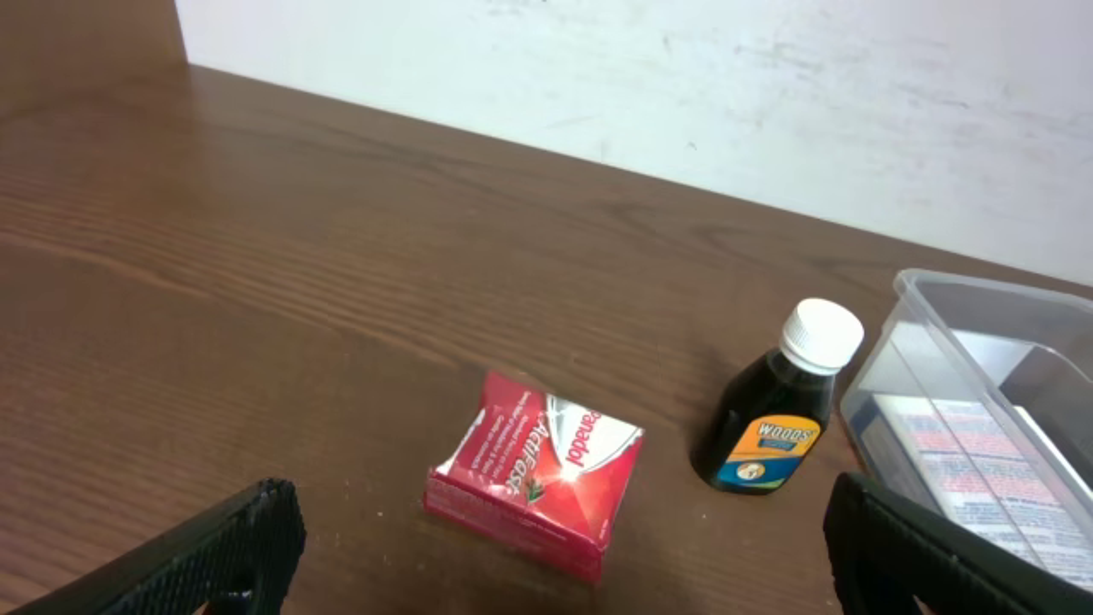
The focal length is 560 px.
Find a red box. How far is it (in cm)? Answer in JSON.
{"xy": [530, 484], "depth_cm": 24.2}
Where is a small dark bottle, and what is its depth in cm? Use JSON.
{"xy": [772, 415], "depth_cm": 25.9}
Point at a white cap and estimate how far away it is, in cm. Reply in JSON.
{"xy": [822, 332], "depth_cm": 23.3}
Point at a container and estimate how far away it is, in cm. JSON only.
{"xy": [965, 409], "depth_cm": 29.1}
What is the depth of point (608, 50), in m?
0.544
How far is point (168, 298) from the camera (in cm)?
34.5
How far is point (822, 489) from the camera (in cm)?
30.8
